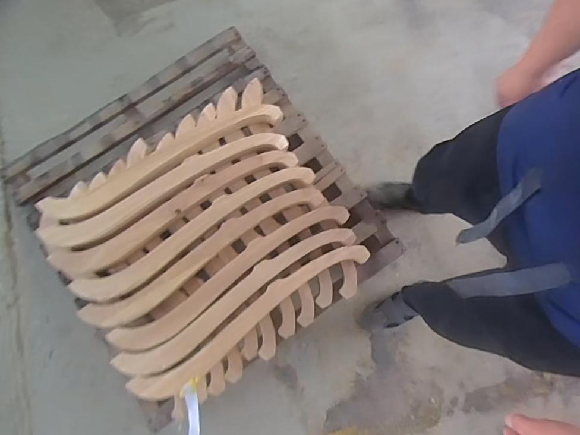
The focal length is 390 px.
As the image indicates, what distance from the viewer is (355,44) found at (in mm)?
1477

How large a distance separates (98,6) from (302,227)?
1.26 m

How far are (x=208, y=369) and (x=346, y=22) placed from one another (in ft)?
4.29

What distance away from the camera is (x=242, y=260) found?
1064 mm

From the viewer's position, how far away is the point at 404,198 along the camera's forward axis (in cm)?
128.9

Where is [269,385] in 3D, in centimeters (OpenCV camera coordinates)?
(-6.3, 51.8, 120.5)

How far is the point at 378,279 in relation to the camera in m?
1.28

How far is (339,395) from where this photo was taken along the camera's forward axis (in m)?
1.22

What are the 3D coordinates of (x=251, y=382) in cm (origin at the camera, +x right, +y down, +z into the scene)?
(-11.8, 50.1, 119.1)

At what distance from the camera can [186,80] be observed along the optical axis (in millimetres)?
1336

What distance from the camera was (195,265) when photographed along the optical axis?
106.2cm

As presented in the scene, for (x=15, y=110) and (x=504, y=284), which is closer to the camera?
(x=504, y=284)

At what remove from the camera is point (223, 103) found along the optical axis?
123.7 cm

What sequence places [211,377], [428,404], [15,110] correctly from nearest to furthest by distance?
1. [211,377]
2. [428,404]
3. [15,110]

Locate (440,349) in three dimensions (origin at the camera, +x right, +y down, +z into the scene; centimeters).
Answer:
(47.8, 41.9, 124.3)

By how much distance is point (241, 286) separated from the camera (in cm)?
105.0

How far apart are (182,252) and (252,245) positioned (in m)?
0.19

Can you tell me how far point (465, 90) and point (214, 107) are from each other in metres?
0.89

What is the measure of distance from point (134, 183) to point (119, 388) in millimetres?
682

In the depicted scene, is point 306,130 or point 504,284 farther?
point 306,130

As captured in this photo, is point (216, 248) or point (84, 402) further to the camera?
point (84, 402)

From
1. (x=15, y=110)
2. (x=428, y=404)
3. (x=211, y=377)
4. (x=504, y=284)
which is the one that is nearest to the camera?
(x=504, y=284)

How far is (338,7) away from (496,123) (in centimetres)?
106.2
